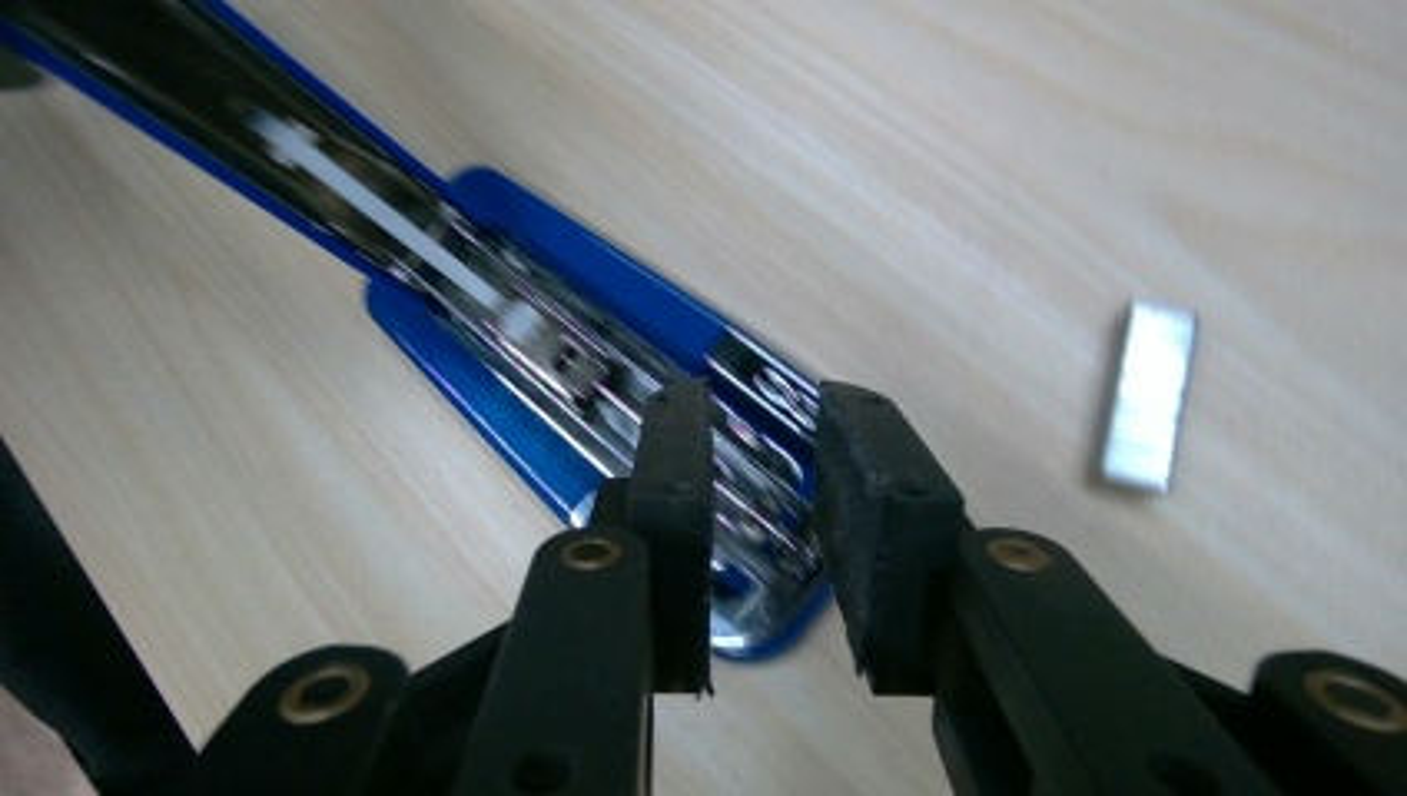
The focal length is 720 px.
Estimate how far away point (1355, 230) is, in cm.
14.6
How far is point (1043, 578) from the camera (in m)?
0.062
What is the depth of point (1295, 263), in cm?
14.7
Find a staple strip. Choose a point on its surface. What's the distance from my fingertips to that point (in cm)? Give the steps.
Where the fingertips would meet: pixel (759, 439), depth ≈ 11.2 cm
Staple strip: pixel (1149, 393), depth ≈ 14.0 cm
Forward = object depth − fingertip depth = 14.0 − 11.2 = 2.8 cm
Right of the fingertips ≈ 7.8 cm
Down from the fingertips ≈ -0.7 cm
Total distance = √(forward² + right² + down²) = √(2.8² + 7.8² + (-0.7)²) = 8.3 cm
